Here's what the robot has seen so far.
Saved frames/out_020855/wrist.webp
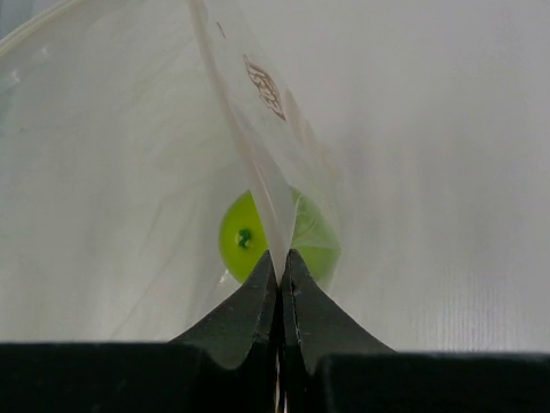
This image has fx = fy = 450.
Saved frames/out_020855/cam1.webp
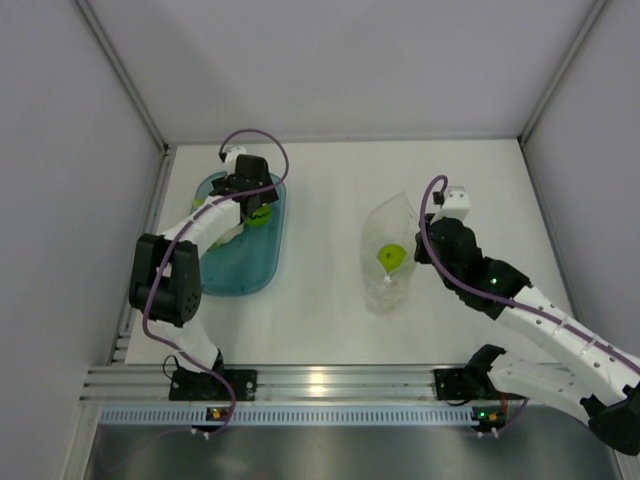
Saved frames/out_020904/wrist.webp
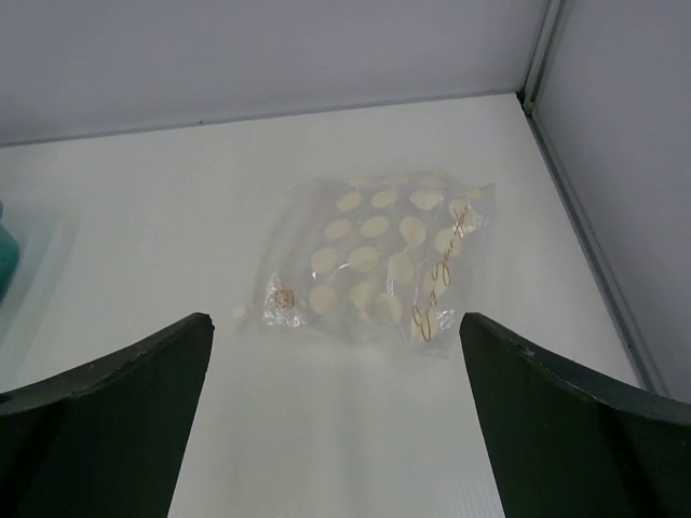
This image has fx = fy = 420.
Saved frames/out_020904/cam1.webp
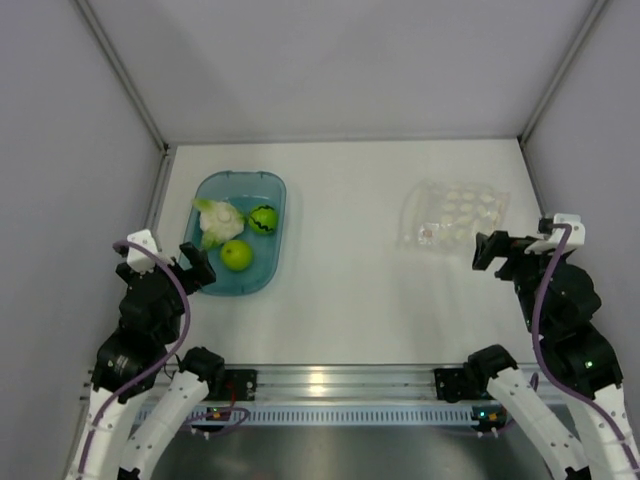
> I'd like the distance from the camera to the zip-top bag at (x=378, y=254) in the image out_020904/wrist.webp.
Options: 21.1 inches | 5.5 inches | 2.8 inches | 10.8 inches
21.1 inches
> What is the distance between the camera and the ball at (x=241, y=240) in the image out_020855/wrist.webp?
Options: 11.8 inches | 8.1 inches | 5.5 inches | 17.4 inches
11.8 inches
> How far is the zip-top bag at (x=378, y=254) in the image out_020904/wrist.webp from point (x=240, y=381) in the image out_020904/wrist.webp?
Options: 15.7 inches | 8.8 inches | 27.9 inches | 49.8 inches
8.8 inches
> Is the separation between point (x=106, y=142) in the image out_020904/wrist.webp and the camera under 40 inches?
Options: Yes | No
Yes
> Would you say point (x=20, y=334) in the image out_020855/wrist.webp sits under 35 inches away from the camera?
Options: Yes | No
Yes
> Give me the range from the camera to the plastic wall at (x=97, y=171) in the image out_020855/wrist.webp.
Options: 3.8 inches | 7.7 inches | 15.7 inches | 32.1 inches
15.7 inches
